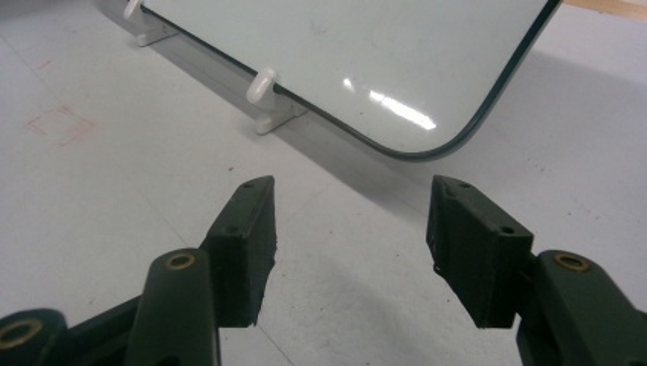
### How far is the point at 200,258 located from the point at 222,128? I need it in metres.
approx. 0.163 metres

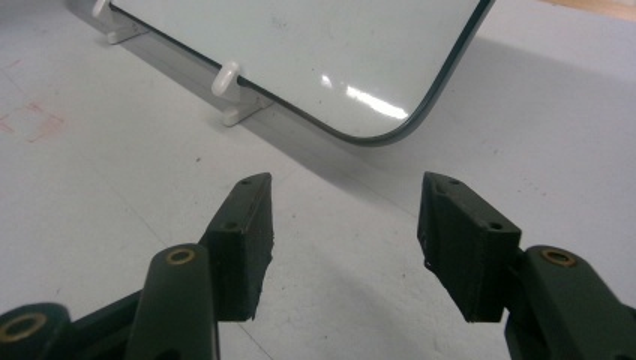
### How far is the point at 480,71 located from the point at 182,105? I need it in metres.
approx. 0.222 metres

